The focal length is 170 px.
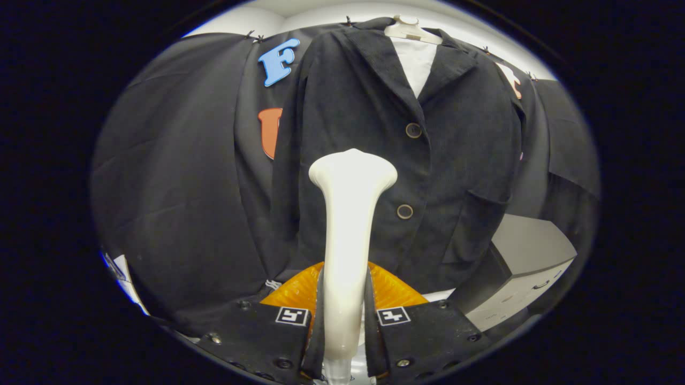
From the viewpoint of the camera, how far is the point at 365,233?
128 mm

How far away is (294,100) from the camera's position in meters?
0.23

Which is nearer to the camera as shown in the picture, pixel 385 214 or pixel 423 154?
pixel 423 154

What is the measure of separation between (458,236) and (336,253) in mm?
215

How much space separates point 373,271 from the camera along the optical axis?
0.12 metres

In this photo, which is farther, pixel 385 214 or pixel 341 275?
pixel 385 214

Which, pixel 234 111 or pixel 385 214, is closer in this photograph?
pixel 385 214

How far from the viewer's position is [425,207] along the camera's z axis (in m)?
0.23

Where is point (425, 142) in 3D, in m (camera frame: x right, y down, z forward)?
(0.103, -0.079, 0.202)

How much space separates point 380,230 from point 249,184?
79.9 centimetres

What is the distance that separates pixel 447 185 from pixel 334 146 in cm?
17.1

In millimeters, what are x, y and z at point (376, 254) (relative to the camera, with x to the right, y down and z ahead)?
(46, 107, 254)

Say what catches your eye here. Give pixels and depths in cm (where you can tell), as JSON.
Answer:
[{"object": "garment steamer", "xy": [350, 214], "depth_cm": 12.9}, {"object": "flap pocket", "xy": [476, 214], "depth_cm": 20.8}, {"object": "jacket", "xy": [375, 134], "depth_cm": 22.0}, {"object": "pale hanger", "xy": [409, 29]}]

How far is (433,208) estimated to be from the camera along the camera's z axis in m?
0.22

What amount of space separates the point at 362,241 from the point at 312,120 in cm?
20.4

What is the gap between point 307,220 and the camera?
0.876ft

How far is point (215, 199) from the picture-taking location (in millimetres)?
634

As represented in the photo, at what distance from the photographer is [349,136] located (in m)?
0.23
